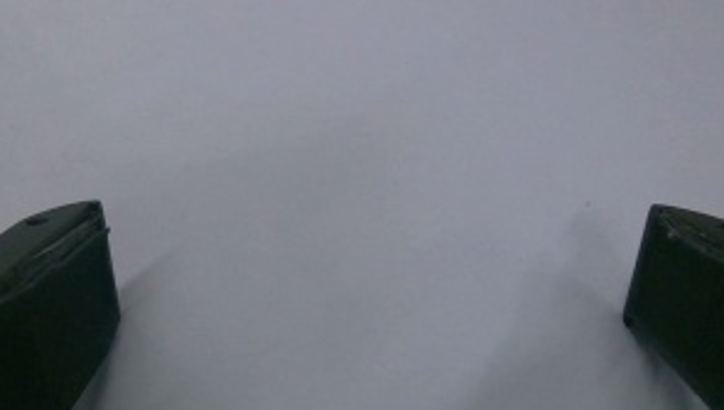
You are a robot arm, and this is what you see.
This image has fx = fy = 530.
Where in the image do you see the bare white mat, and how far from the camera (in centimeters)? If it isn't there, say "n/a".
(x=357, y=128), 13 centimeters
